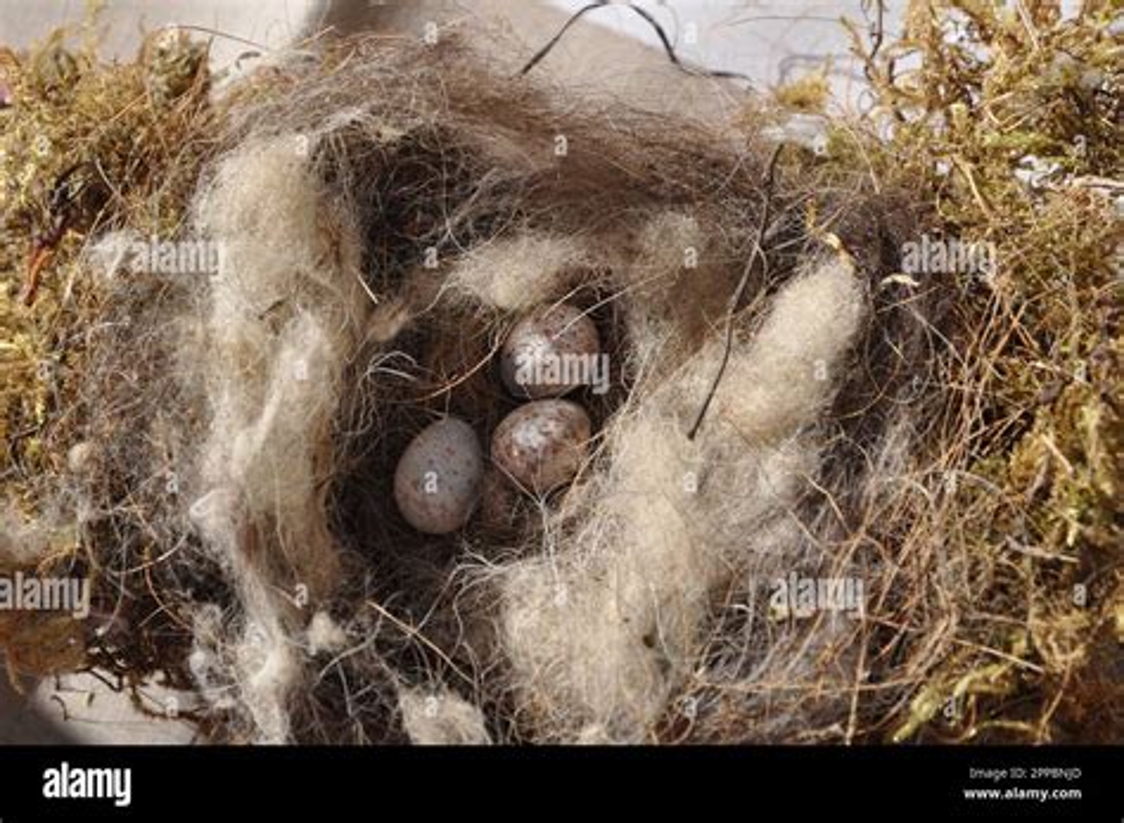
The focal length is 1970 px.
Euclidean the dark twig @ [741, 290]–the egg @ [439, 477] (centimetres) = 5.0
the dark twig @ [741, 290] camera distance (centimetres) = 27.6
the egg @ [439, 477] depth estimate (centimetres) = 27.6
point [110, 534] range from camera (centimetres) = 27.1
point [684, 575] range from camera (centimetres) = 26.5
